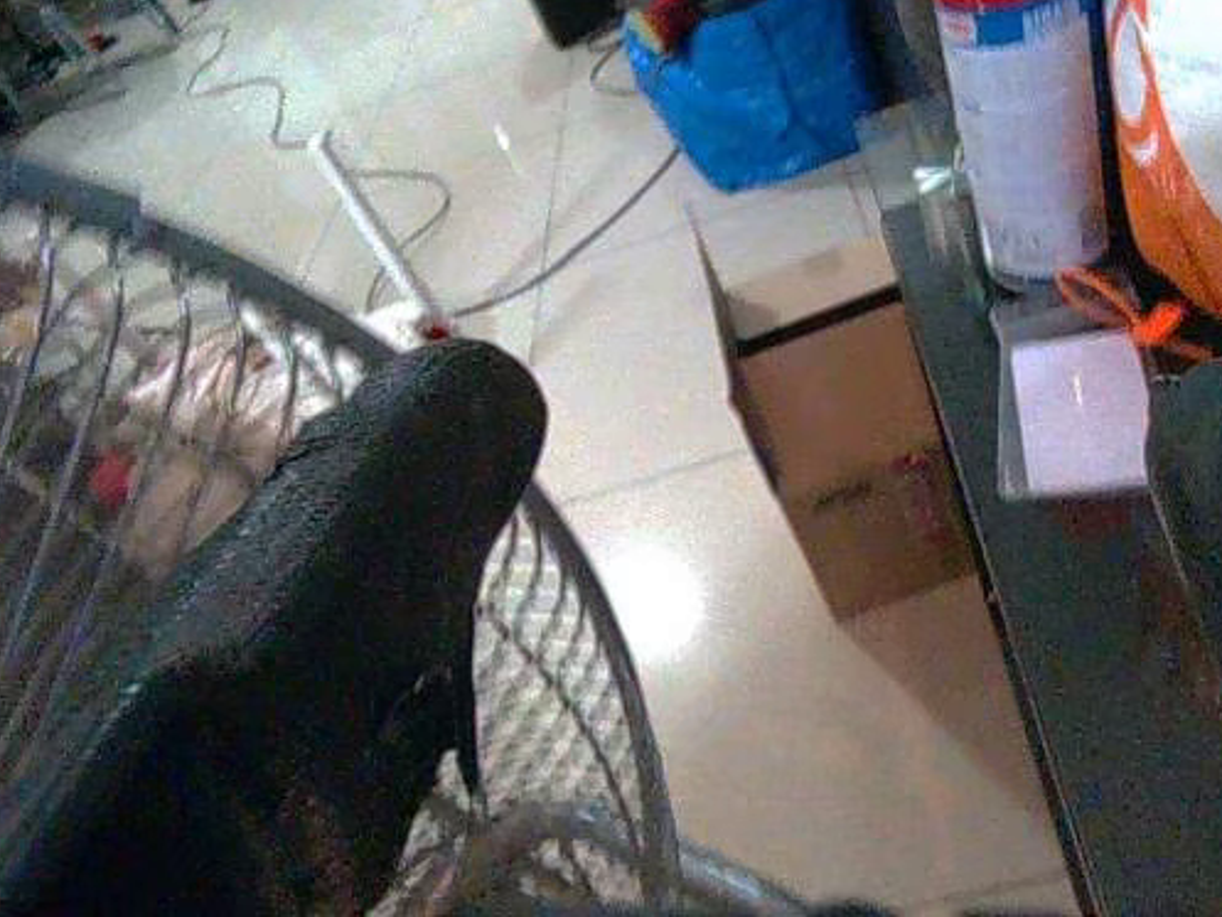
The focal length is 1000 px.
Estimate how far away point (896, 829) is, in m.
0.830
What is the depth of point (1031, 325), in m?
0.458
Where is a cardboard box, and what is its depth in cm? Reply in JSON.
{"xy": [832, 401], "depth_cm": 90.9}
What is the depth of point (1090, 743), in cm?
33.1
